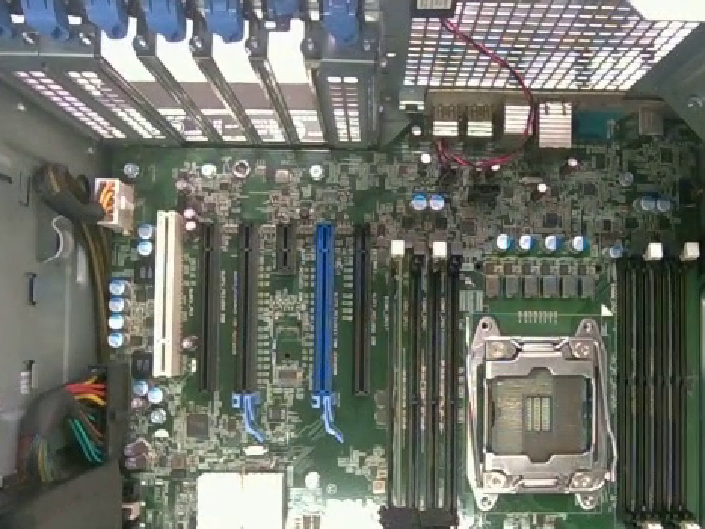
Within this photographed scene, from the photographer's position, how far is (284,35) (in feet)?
0.745

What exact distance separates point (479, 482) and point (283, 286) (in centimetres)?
15.0

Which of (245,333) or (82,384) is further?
(245,333)

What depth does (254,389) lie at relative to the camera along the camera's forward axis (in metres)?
0.318

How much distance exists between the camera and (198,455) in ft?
1.045

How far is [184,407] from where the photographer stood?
0.322 metres

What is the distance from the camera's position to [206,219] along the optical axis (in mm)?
329

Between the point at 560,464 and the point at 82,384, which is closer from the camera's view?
the point at 82,384

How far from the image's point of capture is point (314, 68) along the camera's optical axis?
0.232 meters

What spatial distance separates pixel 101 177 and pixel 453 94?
19.3cm

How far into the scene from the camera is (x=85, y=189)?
319mm

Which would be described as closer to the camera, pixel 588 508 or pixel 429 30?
pixel 429 30

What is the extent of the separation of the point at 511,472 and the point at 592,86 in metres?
0.202

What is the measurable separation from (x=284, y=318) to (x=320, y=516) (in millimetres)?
109

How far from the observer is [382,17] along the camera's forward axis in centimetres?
22.8

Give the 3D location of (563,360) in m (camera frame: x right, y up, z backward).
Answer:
(0.114, -0.051, -0.310)

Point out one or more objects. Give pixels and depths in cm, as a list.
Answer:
- socket (536, 407): 31.3 cm

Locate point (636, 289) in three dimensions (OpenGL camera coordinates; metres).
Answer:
(0.157, -0.014, -0.318)
